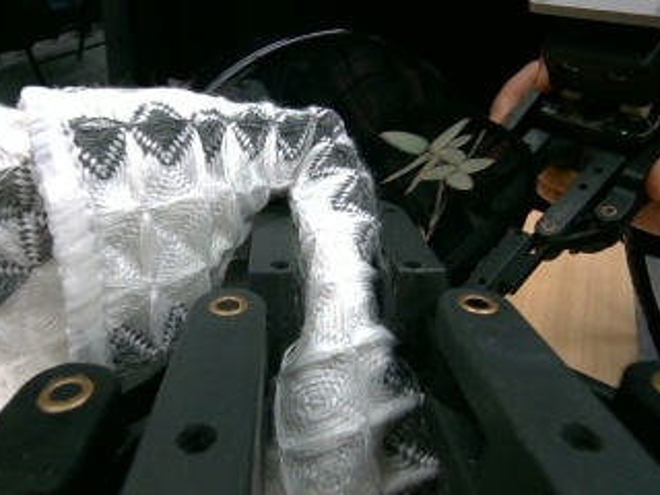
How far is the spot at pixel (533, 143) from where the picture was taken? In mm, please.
215 mm
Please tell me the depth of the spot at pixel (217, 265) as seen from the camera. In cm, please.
9.5 cm
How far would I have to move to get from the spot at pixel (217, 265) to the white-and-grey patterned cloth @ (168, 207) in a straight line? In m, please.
0.017 m
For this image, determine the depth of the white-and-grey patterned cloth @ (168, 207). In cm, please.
8.4 cm
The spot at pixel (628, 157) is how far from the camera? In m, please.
0.198 m
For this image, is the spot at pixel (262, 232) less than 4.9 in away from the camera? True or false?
true
